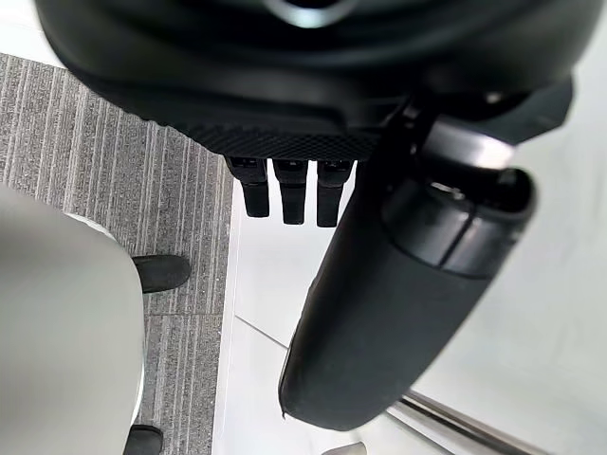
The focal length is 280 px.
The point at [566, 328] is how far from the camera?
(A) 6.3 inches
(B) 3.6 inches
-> B
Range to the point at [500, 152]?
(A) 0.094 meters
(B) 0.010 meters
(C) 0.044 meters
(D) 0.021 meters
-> C
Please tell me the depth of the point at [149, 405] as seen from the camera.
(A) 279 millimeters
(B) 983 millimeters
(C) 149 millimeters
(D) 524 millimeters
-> D
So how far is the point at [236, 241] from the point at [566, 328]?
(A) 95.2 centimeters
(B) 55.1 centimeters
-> B
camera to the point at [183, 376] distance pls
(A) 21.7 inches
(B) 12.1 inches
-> A
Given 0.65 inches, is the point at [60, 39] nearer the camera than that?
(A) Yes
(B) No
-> B
